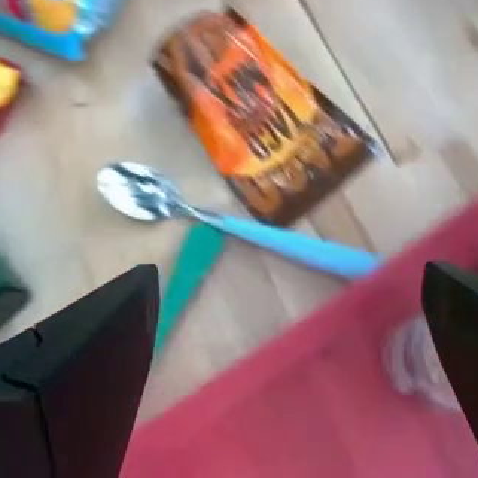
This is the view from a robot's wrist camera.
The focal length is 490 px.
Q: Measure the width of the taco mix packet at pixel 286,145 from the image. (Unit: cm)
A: Close to 6.8 cm.
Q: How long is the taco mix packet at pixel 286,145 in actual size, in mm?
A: 121 mm.
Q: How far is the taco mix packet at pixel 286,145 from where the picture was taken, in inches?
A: Roughly 10.6 in from the viewpoint.
